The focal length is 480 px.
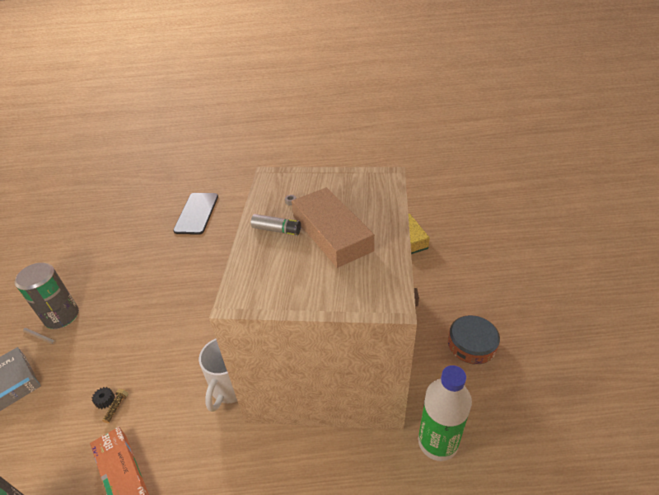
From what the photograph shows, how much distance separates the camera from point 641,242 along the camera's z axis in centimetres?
102.5

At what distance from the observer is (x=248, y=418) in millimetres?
762

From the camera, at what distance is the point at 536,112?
1.44m

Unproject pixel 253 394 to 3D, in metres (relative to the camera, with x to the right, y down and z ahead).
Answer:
(-0.112, 0.216, 0.709)

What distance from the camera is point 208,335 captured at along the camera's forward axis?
2.953ft

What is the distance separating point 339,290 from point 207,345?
0.29 meters

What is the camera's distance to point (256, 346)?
62.4 cm

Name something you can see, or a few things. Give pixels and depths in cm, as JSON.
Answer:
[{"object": "bottle", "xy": [445, 414], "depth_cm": 62.6}, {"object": "gear", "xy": [103, 398], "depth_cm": 79.7}, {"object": "box", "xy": [333, 227], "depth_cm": 65.3}, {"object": "can", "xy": [474, 339], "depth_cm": 82.5}]

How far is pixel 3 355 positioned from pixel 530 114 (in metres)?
1.44

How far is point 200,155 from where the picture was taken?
4.447ft

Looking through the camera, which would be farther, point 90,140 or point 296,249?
point 90,140

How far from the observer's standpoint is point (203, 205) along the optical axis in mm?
1174

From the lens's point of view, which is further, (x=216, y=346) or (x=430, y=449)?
(x=216, y=346)

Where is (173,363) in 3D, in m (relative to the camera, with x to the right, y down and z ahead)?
(-0.278, 0.206, 0.859)

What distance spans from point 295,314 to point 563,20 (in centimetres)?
199.5

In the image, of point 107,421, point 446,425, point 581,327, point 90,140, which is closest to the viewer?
point 446,425

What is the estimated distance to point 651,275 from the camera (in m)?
0.96

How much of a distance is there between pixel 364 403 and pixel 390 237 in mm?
244
